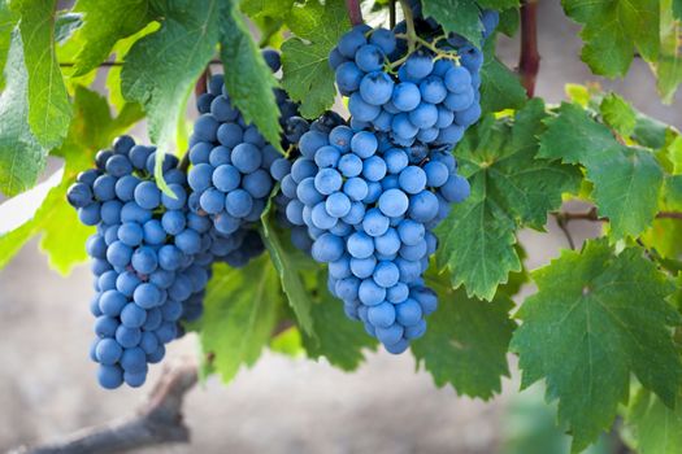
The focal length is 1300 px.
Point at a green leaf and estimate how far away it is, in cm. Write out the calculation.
Position in the image: (499, 199)
Edge pixels: (468, 292), (538, 100)
Span in the image = √((538 - 468)² + (292 - 100)²) = 204 px
Real span ≈ 12.0 cm
Depth = focal length × real span / span in the image = 1300 × 12.0 / 204 = 76.5 cm
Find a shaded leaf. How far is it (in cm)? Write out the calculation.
Position in the image: (239, 315)
Edge pixels: (222, 379), (261, 256)
Span in the image = √((261 - 222)² + (379 - 256)²) = 129 px
Real span ≈ 9.3 cm
Depth = focal length × real span / span in the image = 1300 × 9.3 / 129 = 93.7 cm
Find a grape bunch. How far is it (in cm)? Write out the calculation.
Position in the image: (138, 258)
Edge pixels: (127, 136), (140, 383)
Span in the image = √((140 - 127)² + (383 - 136)²) = 247 px
Real span ≈ 14.9 cm
Depth = focal length × real span / span in the image = 1300 × 14.9 / 247 = 78.4 cm
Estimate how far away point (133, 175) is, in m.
0.789
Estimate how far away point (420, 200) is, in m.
0.698
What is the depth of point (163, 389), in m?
1.064
